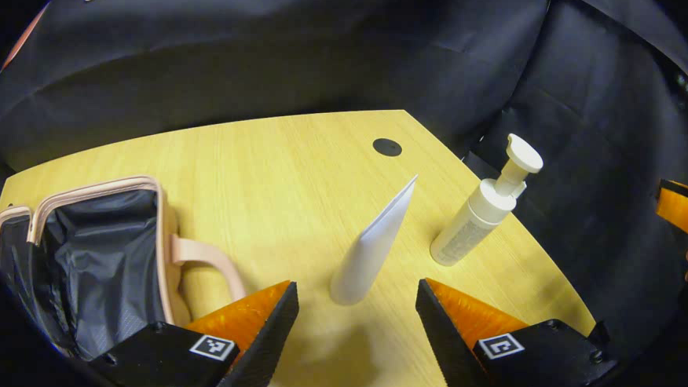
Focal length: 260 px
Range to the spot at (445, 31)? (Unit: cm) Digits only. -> 37.9
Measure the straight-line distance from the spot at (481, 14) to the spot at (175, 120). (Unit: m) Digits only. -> 0.654
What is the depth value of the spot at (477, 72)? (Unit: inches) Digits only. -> 19.5
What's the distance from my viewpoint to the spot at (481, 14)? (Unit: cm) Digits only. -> 33.9
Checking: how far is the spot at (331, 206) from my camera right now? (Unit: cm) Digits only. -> 32.9
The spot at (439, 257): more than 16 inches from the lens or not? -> no
